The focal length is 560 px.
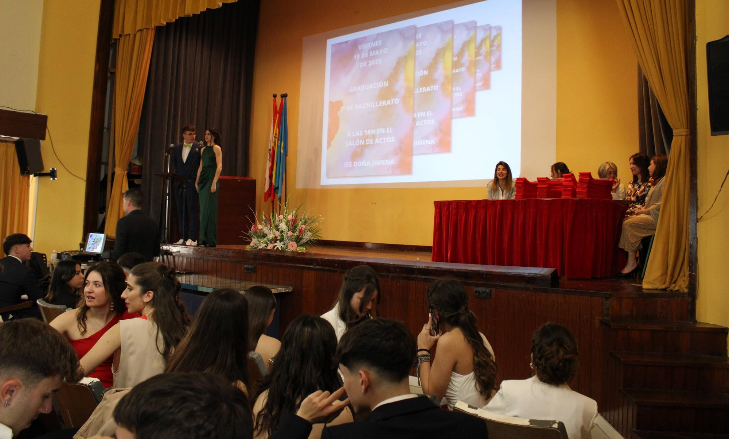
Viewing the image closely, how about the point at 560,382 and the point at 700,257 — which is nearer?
the point at 560,382

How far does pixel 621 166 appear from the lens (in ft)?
20.1

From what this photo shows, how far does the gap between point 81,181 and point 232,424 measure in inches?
310

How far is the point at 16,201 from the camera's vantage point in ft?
23.3

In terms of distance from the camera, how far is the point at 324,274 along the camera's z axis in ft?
15.6

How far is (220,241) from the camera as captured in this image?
7.37 metres

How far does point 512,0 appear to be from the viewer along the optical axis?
6848mm

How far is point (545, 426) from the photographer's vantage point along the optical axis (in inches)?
61.1

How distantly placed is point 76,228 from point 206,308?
6.74 m

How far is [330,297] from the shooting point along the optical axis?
15.5 ft

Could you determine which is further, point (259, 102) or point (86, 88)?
point (259, 102)

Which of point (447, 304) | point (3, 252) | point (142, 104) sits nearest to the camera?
point (447, 304)

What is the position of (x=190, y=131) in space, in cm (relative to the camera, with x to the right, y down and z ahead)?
(-212, -108, 685)

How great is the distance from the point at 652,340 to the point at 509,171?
8.58 feet

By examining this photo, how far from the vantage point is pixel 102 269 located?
8.52ft

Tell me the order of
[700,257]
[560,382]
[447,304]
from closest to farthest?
[560,382]
[447,304]
[700,257]

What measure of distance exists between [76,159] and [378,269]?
529 cm

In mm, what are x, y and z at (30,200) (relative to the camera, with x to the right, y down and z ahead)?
(-4453, -257, 7469)

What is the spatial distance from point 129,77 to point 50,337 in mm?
7982

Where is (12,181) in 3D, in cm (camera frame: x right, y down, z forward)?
(-445, -48, 709)

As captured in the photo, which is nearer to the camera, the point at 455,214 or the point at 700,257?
the point at 700,257

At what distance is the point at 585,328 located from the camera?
3.55m

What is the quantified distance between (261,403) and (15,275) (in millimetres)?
3294
